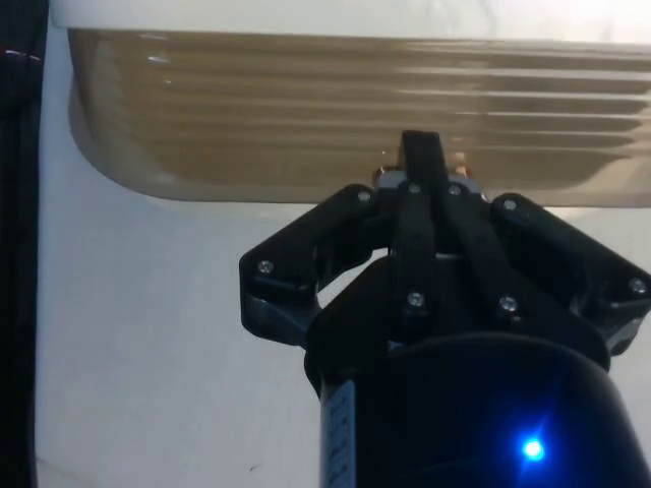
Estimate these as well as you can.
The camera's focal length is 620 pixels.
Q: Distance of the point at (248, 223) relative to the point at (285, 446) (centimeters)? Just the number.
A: 25
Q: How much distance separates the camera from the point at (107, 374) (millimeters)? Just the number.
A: 600
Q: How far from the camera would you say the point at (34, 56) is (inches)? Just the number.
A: 47
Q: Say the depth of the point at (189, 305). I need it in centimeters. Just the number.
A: 57
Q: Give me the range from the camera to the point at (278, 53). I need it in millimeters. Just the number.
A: 229
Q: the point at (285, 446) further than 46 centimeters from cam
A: Yes
